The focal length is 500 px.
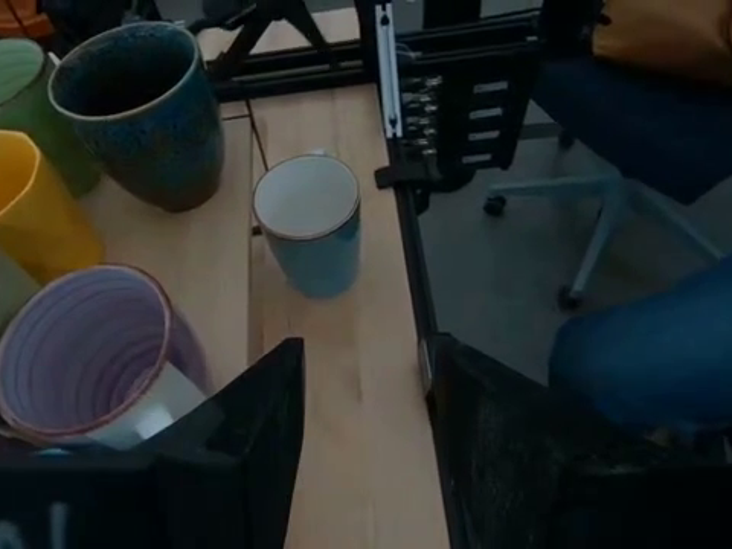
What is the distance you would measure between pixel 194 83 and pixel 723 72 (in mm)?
1054

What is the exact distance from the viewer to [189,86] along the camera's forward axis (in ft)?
0.993

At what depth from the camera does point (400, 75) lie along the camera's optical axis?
0.679 meters

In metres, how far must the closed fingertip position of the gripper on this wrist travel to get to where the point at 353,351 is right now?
0.371

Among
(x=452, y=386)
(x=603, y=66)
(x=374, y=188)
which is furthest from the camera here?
(x=603, y=66)

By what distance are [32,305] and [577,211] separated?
5.342ft

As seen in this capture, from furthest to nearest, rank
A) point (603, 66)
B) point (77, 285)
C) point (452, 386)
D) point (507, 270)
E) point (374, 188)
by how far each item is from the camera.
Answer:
point (507, 270) > point (603, 66) > point (374, 188) > point (77, 285) > point (452, 386)

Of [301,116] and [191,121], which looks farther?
[301,116]

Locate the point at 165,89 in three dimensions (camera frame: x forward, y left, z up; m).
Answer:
(0.366, 0.153, 0.141)

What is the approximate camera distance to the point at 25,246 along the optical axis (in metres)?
0.289

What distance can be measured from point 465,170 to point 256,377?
79.5 centimetres

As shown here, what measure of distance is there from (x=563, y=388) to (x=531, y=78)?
0.425 m

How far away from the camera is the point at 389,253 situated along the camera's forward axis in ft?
1.754

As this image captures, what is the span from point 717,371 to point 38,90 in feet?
2.294

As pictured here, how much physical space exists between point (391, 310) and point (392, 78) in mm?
296

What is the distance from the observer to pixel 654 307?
62.7 cm

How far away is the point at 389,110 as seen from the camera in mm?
618

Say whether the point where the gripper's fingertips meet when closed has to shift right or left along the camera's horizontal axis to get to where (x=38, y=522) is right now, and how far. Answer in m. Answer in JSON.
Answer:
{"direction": "left", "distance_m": 0.026}

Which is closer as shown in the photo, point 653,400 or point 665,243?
point 653,400

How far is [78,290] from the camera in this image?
0.243 metres

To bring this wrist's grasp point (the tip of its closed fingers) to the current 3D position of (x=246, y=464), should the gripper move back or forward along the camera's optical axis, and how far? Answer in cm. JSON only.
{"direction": "back", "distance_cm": 5.2}

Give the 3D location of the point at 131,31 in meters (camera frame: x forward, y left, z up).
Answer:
(0.337, 0.165, 0.172)

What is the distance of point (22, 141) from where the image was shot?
0.992ft

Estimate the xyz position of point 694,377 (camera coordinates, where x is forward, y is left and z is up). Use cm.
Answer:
(57.7, -37.0, -11.7)

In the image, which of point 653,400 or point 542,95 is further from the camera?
point 542,95

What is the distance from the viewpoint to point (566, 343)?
687 mm

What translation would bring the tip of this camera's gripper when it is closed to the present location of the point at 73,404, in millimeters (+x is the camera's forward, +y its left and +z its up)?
(147, 162, -51)
